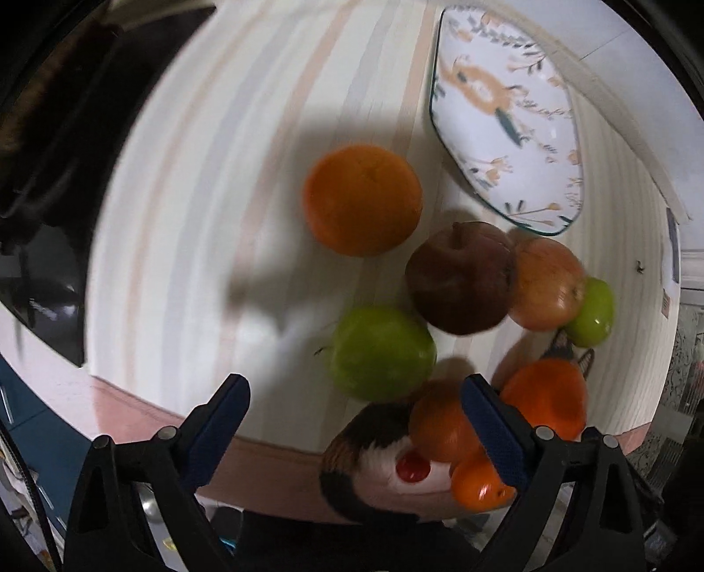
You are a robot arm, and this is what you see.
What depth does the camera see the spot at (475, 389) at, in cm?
Somewhere near 9.4 centimeters.
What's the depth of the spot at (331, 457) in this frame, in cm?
It's about 15.3 centimeters away.
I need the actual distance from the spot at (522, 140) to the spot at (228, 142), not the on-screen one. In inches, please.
8.0 inches or so.
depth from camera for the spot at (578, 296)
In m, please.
Roughly 0.123 meters.
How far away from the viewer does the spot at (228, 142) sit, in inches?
Depth: 5.1 inches.
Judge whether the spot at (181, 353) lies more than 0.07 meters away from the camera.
yep
